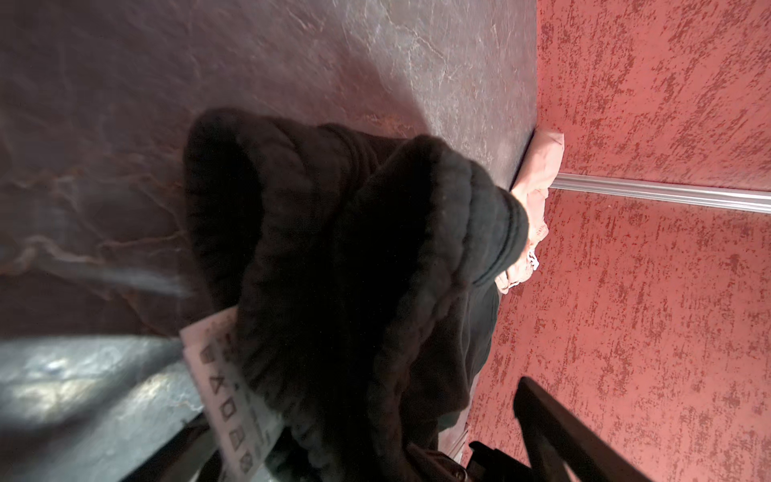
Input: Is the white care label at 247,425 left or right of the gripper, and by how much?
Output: left by 1.4 inches
